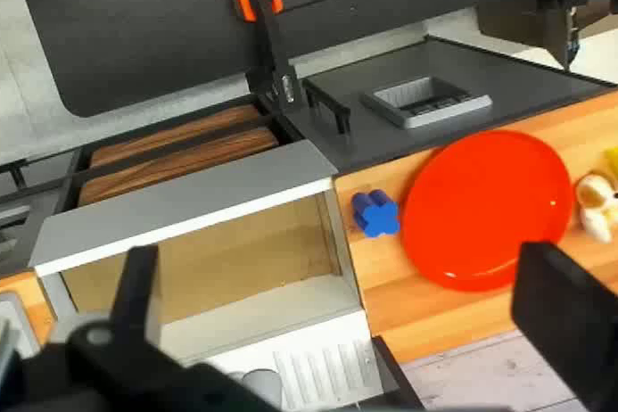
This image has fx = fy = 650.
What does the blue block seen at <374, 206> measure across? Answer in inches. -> 1.8 inches
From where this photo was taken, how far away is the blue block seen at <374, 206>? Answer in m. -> 0.691 meters
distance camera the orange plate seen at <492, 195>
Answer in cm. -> 71.1 centimeters
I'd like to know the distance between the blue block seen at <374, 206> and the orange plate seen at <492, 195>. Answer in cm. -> 13.5 centimeters
